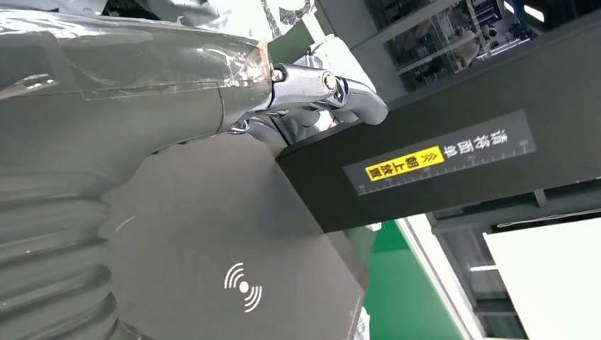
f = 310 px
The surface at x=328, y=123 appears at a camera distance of 50.7cm.
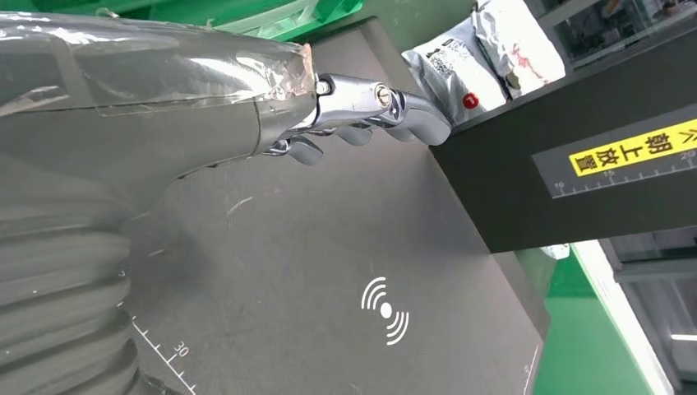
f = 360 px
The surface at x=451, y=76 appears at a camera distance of 40.4cm.
